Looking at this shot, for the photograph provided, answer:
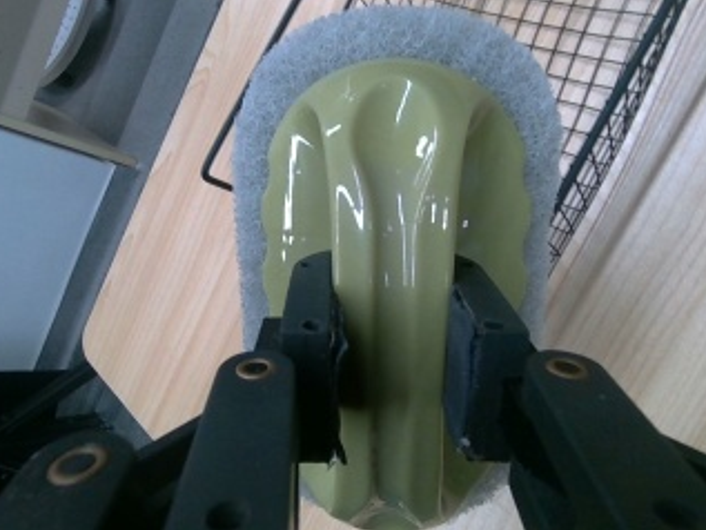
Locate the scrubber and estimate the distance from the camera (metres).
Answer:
[397,232], 0.083 metres

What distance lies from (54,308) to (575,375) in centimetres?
155.3

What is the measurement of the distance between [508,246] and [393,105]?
1.49 inches

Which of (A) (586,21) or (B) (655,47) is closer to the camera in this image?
(B) (655,47)

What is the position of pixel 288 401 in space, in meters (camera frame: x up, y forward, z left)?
(-0.018, 0.063, 0.009)

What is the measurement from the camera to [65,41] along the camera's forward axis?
1.487m

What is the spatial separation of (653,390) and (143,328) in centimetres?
37.6

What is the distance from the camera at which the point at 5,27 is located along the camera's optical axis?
3.336 ft

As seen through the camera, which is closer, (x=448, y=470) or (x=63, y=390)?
(x=448, y=470)

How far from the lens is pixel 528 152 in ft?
0.326

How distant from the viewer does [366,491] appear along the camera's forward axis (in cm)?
9.0

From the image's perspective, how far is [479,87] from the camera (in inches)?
3.54

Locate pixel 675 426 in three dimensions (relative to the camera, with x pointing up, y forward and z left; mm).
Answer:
(-75, 228, -149)

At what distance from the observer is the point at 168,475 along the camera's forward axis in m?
0.064

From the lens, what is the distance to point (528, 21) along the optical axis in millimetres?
281

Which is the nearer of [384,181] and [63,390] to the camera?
[384,181]

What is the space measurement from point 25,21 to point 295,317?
133.0 cm

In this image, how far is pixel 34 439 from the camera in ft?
3.769
